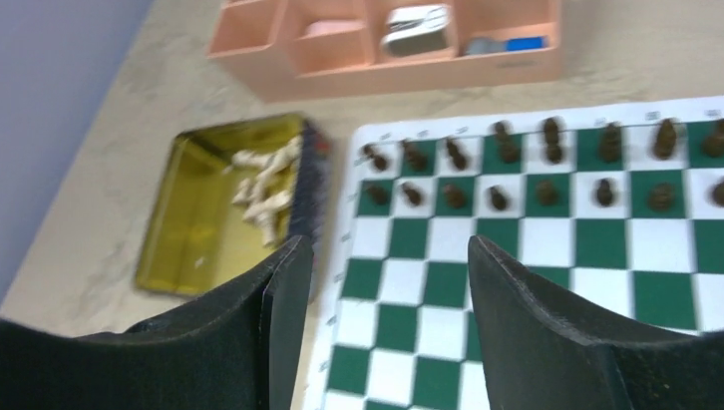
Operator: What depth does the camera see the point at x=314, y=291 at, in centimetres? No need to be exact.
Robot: 39 centimetres
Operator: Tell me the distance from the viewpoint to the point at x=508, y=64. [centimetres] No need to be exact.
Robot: 35 centimetres
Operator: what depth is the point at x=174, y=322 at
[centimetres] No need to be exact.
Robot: 8 centimetres
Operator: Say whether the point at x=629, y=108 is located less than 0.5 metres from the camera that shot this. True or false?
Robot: True
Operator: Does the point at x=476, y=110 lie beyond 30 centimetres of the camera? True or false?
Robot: True
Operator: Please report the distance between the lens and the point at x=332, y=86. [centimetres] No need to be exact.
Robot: 44 centimetres
